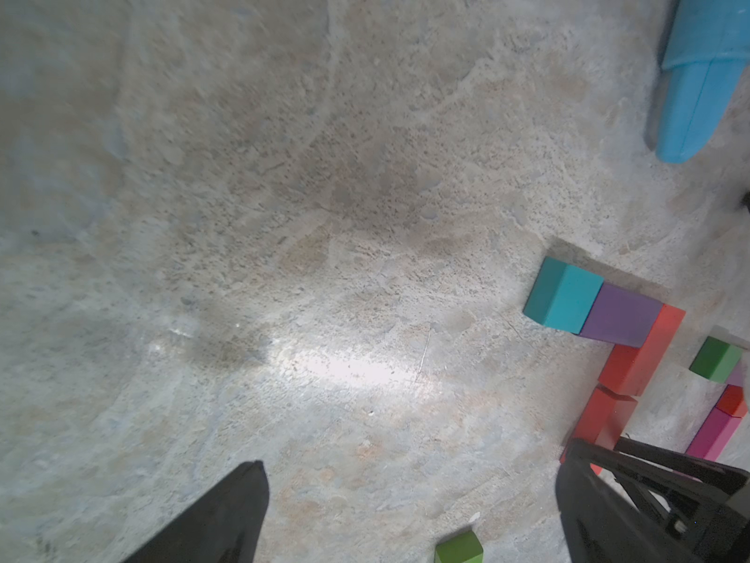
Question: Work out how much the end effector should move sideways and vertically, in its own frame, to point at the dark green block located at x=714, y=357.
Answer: Right: 23.4 centimetres; down: 6.4 centimetres.

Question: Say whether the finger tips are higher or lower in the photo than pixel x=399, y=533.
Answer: Higher.

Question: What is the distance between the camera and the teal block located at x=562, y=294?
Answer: About 14.8 centimetres.

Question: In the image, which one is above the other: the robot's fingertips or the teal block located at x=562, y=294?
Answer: The teal block located at x=562, y=294.

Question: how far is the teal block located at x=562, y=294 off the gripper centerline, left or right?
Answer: Right: 7.0 centimetres.

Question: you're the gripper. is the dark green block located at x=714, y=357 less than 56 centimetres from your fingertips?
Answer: Yes.

